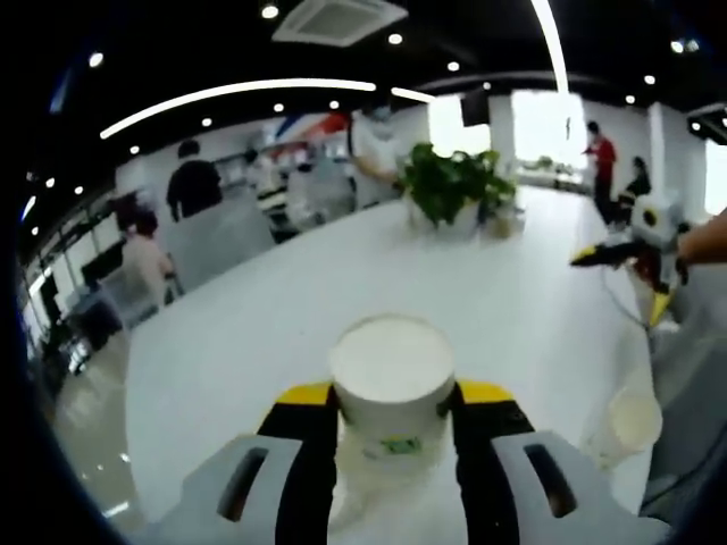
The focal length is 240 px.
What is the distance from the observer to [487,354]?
32.6 centimetres

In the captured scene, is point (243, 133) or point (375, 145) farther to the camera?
point (243, 133)

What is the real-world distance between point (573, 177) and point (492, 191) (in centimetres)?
280.1

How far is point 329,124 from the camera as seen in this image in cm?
466.1

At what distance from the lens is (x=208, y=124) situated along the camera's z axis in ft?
9.262

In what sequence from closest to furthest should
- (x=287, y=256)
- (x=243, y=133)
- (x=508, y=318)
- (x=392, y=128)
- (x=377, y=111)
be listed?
1. (x=508, y=318)
2. (x=287, y=256)
3. (x=377, y=111)
4. (x=392, y=128)
5. (x=243, y=133)

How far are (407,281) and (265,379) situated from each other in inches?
14.28

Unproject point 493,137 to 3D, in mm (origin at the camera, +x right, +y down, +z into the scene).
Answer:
(2264, -3021, 4182)

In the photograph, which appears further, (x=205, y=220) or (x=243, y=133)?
(x=243, y=133)

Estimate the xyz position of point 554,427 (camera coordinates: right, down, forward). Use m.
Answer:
(0.199, 0.177, 0.195)

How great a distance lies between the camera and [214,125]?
2922 mm

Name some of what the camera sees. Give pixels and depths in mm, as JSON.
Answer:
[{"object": "white paper cup", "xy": [393, 380], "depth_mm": 84}, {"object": "potted plant", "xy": [454, 187], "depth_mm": 639}, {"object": "white table", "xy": [260, 330], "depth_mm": 445}]

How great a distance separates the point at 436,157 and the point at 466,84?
5.066 metres

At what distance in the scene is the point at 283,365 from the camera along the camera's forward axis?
0.357 m

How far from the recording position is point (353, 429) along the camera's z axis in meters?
0.093

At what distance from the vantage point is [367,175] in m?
1.338

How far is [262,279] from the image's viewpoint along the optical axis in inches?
26.16

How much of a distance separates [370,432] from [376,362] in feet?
0.103
